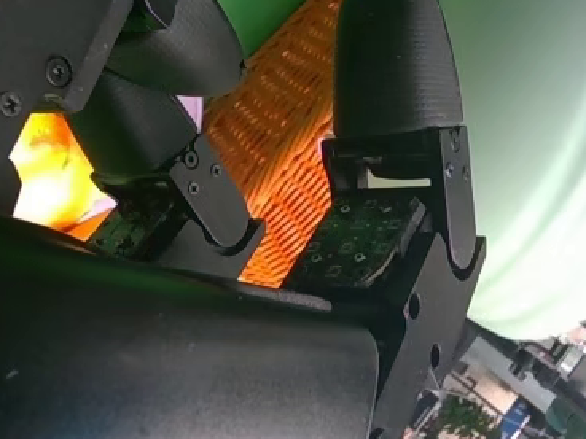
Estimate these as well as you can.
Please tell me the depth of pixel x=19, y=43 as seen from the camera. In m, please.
About 0.066m
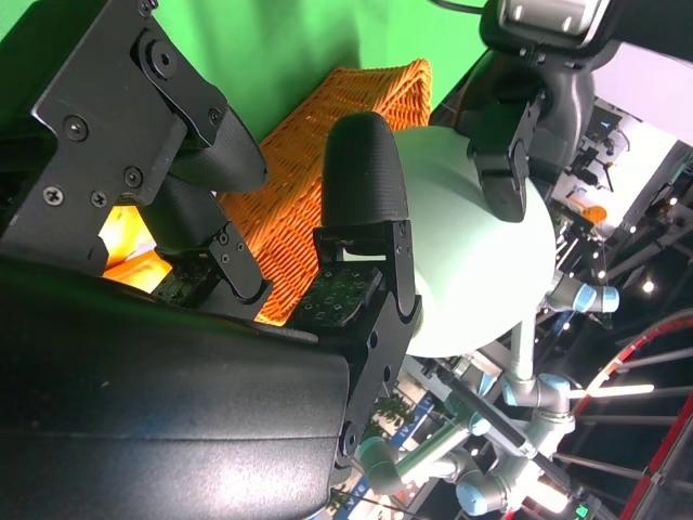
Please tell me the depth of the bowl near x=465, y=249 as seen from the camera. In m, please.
About 0.284m
